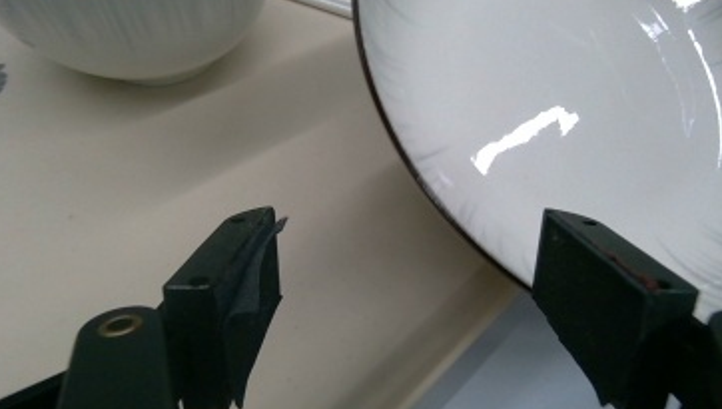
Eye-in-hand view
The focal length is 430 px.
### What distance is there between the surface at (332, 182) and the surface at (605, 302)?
Just about 12.6 centimetres.

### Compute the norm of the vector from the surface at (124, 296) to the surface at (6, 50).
Straight line: 14.3 centimetres.

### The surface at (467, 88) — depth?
It's roughly 15.3 centimetres from the lens.

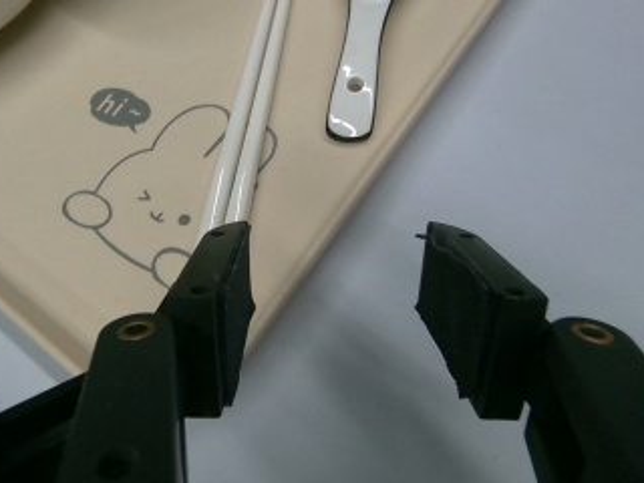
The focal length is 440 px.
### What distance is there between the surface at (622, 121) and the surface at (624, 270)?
Just about 6.1 centimetres.

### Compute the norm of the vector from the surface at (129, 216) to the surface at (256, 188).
Straight line: 4.8 centimetres.

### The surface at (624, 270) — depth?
It's roughly 13.8 centimetres from the lens.

